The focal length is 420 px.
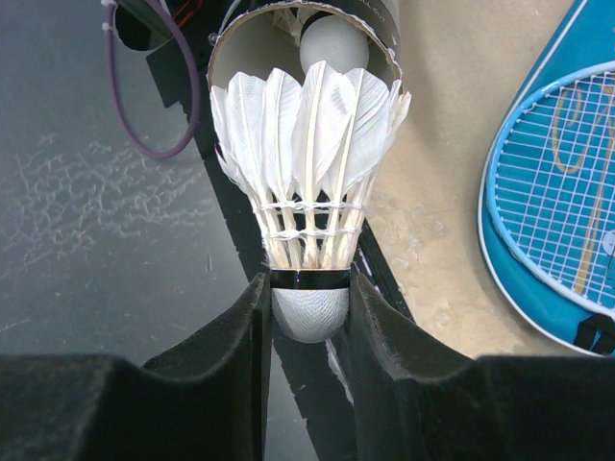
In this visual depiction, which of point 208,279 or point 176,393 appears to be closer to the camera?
point 176,393

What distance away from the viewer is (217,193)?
1.364 ft

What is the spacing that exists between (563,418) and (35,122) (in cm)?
60.0

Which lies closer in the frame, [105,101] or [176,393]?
[176,393]

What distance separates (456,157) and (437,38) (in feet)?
0.352

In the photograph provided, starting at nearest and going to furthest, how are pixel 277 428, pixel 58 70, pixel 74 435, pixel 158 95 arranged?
pixel 74 435, pixel 277 428, pixel 158 95, pixel 58 70

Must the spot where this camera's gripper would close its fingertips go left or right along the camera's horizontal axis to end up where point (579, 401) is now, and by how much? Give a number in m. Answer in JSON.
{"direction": "right", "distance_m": 0.019}

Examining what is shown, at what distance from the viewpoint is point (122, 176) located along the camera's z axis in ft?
1.492

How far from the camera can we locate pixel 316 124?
0.121 metres

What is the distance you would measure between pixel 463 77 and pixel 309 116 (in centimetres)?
28.8

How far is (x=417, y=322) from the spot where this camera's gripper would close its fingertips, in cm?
23.4

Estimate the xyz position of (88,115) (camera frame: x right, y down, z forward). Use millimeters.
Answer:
(-247, -130, 475)

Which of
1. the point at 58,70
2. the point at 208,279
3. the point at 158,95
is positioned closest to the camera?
the point at 208,279

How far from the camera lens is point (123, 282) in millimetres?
445

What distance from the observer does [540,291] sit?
308mm

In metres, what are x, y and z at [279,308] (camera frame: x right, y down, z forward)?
(-0.009, 0.025, 0.131)

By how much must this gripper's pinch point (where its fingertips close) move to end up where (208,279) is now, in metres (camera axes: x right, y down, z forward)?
(-0.099, 0.031, 0.263)

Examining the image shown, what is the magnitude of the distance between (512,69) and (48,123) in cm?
49.9

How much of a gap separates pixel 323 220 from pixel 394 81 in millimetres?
52

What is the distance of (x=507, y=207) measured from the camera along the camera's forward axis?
0.320 m

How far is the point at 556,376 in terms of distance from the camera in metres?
0.032

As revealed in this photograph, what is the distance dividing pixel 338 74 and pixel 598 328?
0.283 meters

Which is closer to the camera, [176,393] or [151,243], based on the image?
[176,393]

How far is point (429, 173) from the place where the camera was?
360 mm

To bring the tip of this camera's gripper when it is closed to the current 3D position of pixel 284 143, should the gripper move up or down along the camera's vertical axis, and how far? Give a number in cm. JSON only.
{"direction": "up", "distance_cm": 4.3}

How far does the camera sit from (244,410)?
72 millimetres

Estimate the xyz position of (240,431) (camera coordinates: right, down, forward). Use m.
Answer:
(-0.011, 0.034, 0.069)
